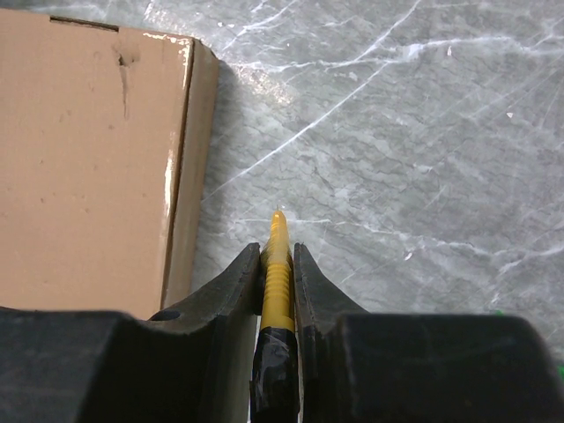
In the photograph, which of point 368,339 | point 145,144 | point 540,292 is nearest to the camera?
point 368,339

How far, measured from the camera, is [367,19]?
30.5 centimetres

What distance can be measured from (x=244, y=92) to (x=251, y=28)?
0.190 ft

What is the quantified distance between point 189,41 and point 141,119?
0.235 feet

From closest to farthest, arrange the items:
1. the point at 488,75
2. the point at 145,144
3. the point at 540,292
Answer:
the point at 145,144, the point at 488,75, the point at 540,292

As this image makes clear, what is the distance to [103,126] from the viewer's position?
28.2cm

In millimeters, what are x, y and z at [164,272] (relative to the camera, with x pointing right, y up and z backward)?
(-106, -54, -296)

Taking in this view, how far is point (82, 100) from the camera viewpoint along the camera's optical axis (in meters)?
0.282

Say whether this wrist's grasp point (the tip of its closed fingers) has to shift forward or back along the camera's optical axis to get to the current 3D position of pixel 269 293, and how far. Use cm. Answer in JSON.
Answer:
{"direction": "back", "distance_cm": 3.8}

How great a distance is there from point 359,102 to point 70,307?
1.059ft

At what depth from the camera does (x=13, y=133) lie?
29.5 centimetres

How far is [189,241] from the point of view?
1.087 ft

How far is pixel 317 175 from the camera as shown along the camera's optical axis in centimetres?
33.1

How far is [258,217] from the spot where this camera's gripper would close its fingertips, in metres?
0.197

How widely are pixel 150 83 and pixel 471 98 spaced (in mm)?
273

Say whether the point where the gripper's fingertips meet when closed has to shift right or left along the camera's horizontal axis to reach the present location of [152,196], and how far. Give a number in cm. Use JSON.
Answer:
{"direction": "left", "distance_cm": 10.7}

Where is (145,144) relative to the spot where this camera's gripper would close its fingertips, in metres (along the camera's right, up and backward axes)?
(-0.110, 0.071, -0.130)

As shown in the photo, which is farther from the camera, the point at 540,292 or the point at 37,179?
the point at 540,292

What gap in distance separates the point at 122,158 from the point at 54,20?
12.1 cm

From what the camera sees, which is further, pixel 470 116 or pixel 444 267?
pixel 444 267

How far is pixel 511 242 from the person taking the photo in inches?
12.56

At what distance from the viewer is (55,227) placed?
11.92 inches

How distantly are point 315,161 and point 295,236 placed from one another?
0.076 m

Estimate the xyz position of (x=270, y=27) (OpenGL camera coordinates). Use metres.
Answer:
(-0.016, 0.166, -0.315)

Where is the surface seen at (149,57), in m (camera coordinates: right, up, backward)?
(-0.109, 0.119, -0.269)

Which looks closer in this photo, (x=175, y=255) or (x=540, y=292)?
(x=175, y=255)

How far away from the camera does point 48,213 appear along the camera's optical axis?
302mm
